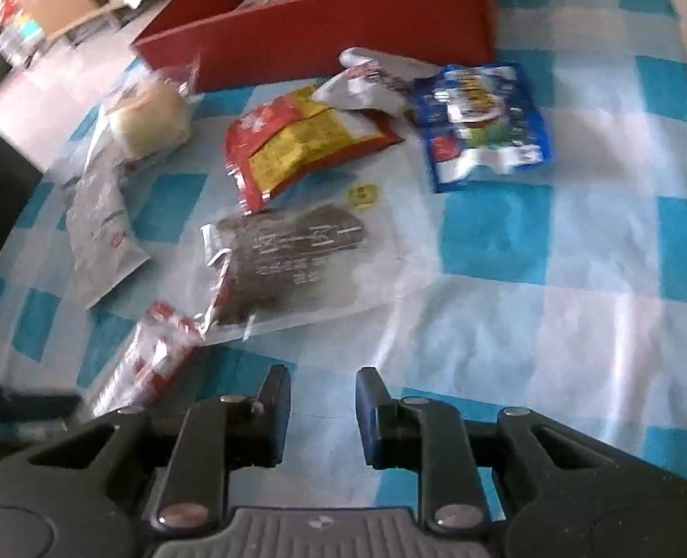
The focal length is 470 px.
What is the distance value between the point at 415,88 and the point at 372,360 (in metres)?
0.17

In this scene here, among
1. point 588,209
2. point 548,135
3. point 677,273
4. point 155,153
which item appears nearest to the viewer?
point 677,273

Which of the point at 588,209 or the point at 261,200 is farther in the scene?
the point at 261,200

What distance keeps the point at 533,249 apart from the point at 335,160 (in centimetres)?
12.3

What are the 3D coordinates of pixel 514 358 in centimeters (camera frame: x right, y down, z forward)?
(7.4, 3.4, 19.1)

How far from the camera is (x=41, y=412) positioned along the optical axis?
0.743 ft

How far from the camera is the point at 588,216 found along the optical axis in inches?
8.09

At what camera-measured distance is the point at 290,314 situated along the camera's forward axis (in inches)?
9.41

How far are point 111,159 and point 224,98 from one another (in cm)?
10.4

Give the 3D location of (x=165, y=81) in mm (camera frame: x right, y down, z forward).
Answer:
(-127, -143, 299)

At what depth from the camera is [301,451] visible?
206 mm

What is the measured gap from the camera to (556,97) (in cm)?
24.2

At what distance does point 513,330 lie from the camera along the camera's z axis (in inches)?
7.75

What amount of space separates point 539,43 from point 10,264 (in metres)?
0.49

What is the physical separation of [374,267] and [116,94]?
9.46 inches

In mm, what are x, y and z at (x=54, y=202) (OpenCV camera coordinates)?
(-276, -73, 385)

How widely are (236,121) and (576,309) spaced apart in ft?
0.76

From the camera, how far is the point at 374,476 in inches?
7.49

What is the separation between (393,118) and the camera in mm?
272

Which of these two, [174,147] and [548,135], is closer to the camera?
[548,135]

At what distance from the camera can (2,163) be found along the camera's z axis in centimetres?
41.0

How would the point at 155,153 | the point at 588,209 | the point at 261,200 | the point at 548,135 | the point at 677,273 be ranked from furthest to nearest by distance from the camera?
1. the point at 155,153
2. the point at 261,200
3. the point at 548,135
4. the point at 588,209
5. the point at 677,273

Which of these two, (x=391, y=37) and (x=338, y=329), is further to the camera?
(x=391, y=37)
